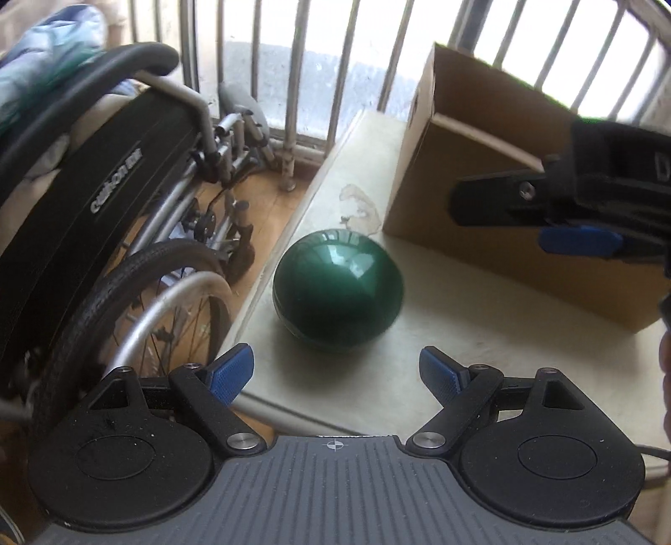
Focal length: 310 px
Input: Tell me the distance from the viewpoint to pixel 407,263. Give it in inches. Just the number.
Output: 8.7
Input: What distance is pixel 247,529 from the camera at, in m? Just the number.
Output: 0.037
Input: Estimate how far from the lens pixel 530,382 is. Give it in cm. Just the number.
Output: 8.5
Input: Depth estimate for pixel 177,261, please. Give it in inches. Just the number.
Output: 11.3
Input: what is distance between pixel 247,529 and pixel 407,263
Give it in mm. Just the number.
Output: 202
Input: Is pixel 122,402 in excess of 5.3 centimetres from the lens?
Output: yes
